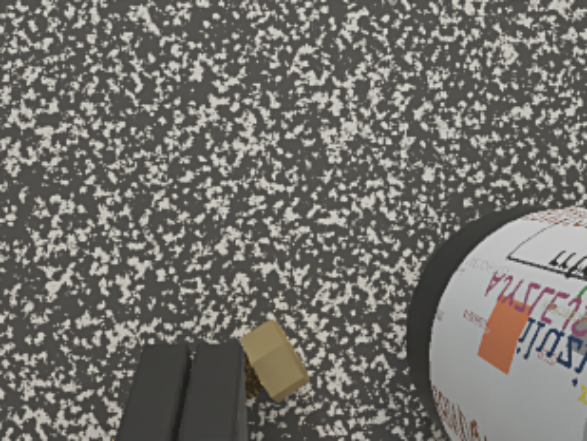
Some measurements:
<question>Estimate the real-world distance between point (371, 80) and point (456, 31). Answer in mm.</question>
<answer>Just about 22 mm.</answer>
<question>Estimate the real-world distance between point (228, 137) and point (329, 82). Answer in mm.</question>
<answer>Just about 24 mm.</answer>
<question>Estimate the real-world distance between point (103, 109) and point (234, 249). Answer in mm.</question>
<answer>Just about 39 mm.</answer>
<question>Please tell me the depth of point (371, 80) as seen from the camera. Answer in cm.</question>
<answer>13.2 cm, roughly.</answer>
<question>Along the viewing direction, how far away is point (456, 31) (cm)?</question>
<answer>13.4 cm, roughly.</answer>
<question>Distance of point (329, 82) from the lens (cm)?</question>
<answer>That's 13.1 cm.</answer>
